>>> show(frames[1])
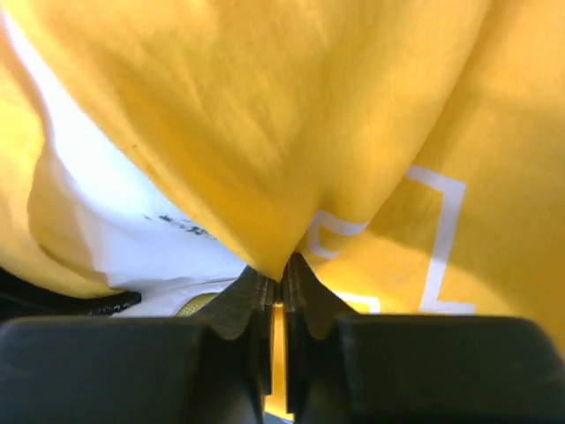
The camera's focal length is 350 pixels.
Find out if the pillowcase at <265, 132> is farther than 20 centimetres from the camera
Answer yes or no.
No
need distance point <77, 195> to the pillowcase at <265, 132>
7.8 centimetres
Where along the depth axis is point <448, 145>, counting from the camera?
11.1 centimetres
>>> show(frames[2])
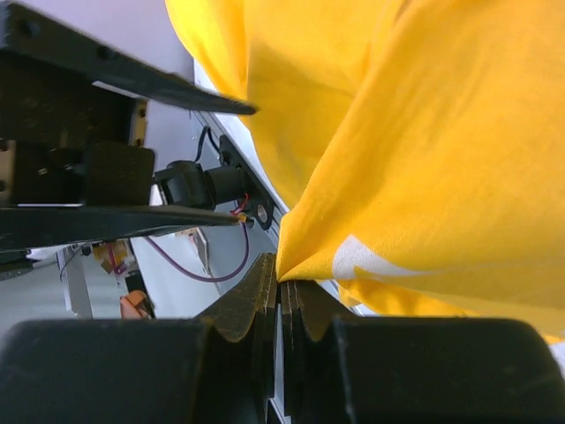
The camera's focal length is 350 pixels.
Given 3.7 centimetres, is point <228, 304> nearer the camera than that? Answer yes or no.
No
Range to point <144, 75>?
18.1 centimetres
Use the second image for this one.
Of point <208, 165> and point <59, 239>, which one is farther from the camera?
Point <208, 165>
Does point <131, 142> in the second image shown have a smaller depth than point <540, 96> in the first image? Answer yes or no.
No
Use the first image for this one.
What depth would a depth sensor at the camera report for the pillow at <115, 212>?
13.3 centimetres
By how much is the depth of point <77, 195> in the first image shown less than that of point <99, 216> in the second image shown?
5.2 centimetres
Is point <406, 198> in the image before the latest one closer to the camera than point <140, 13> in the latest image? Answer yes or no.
Yes
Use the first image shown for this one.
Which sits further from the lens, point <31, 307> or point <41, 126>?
Point <31, 307>
